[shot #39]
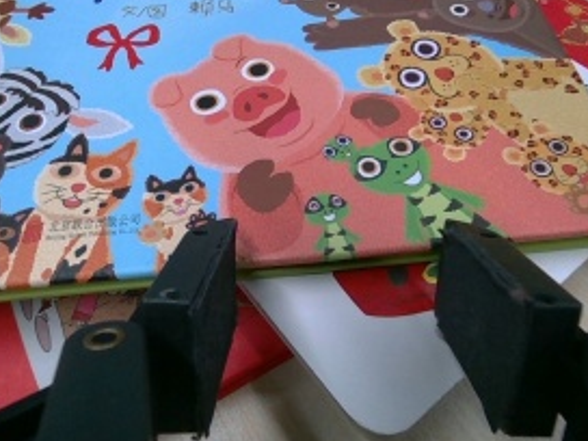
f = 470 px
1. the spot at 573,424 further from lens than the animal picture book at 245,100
No.
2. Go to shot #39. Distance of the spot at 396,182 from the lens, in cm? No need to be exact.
10 cm.
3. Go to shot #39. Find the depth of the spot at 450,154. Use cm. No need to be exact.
10 cm.
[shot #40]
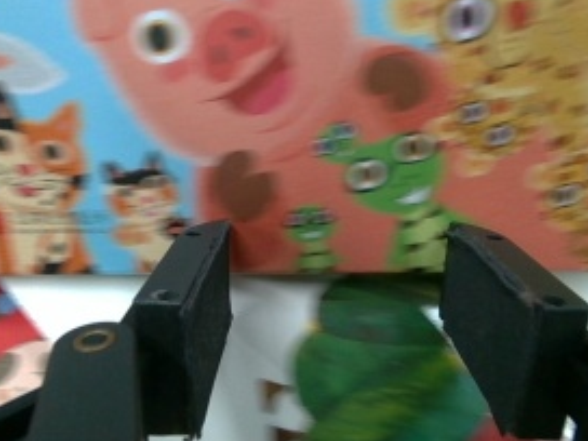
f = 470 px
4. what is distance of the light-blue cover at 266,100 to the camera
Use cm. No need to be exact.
8 cm.
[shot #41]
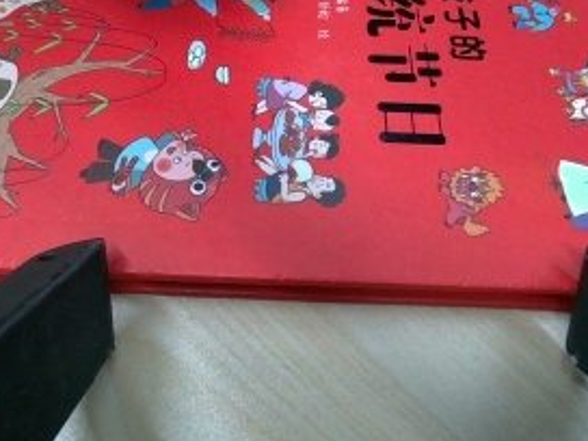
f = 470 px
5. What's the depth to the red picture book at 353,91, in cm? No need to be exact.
12 cm.
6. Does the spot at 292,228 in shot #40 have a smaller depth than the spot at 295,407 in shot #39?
Yes.
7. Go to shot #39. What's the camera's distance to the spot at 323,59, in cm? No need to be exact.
13 cm.
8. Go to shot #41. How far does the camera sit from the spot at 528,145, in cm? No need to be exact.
11 cm.
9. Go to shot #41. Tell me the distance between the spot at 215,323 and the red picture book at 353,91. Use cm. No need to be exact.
7 cm.
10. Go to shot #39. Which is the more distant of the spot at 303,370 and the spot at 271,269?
The spot at 303,370.
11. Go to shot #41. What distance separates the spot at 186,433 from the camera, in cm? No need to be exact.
9 cm.
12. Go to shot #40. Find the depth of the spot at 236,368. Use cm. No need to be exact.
10 cm.
